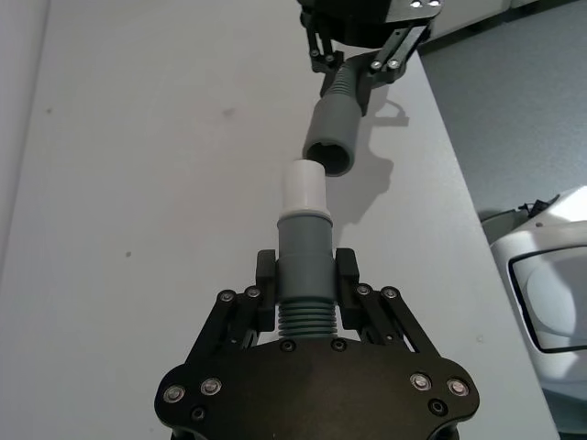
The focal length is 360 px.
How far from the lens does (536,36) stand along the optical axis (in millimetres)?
1008

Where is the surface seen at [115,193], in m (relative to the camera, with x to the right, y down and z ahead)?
(-0.177, -0.027, 0.358)

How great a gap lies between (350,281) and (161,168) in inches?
10.32

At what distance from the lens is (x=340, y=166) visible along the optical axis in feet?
0.648

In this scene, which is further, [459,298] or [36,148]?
[36,148]

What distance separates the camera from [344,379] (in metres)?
0.107

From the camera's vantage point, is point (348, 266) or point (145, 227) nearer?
point (348, 266)

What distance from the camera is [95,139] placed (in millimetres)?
390

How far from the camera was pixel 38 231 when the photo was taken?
35.8cm

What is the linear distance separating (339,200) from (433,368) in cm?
18.9

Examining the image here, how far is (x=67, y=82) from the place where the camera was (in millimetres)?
439

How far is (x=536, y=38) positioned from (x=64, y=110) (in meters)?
1.183

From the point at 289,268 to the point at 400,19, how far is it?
16.0 cm

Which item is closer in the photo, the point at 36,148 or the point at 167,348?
the point at 167,348

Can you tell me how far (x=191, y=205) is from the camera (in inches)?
12.92

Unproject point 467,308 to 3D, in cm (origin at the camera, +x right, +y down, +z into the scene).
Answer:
(11.6, 5.8, 23.9)

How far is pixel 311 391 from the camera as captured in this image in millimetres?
102

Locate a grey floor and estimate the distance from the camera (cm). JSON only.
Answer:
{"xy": [515, 120], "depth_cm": 94.1}
